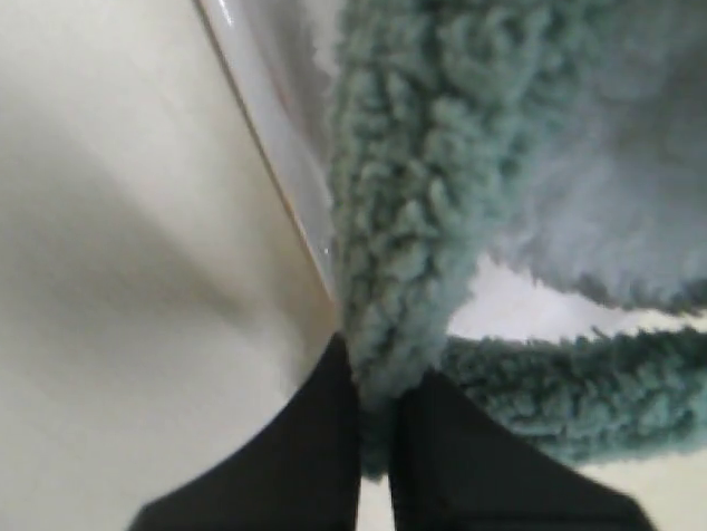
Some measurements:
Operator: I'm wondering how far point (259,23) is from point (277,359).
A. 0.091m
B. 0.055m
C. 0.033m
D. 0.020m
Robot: A
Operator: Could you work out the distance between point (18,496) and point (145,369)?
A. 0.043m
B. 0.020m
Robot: A
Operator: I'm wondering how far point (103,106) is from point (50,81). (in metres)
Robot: 0.011m
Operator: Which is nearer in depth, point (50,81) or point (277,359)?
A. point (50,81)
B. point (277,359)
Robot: A
